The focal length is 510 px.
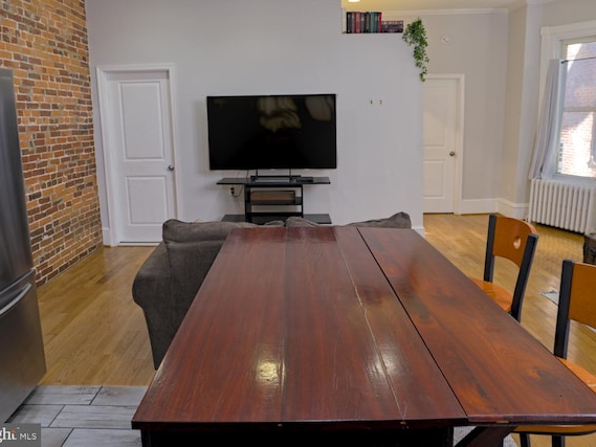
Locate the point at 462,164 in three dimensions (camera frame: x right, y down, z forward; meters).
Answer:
(2.35, -0.84, 7.26)

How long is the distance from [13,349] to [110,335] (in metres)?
1.02

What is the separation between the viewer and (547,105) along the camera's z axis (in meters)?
6.25

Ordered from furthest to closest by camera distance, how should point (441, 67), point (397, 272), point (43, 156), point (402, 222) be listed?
point (441, 67) → point (43, 156) → point (402, 222) → point (397, 272)

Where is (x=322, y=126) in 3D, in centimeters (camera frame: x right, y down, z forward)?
(26, -105, 547)

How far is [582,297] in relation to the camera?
5.35 ft

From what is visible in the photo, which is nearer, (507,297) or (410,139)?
(507,297)

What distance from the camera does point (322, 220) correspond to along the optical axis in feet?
17.9

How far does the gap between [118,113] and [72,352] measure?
331cm

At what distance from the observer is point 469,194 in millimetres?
7374

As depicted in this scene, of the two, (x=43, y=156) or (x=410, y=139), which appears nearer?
(x=43, y=156)

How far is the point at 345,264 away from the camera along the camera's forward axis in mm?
1909

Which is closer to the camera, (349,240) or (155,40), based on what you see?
(349,240)

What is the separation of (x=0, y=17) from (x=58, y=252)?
2.00 meters

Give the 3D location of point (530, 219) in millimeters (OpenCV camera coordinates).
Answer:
(3051, -55, 6653)

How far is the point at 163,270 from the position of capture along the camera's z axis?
2709 millimetres

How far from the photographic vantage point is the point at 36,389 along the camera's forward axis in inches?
105

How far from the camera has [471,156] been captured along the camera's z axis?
7261 millimetres

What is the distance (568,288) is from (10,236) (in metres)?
2.36

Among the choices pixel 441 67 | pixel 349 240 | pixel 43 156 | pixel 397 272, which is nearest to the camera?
pixel 397 272

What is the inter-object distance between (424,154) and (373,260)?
5.70 metres

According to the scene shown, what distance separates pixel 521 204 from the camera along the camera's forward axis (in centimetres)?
685

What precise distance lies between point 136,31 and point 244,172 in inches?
74.0
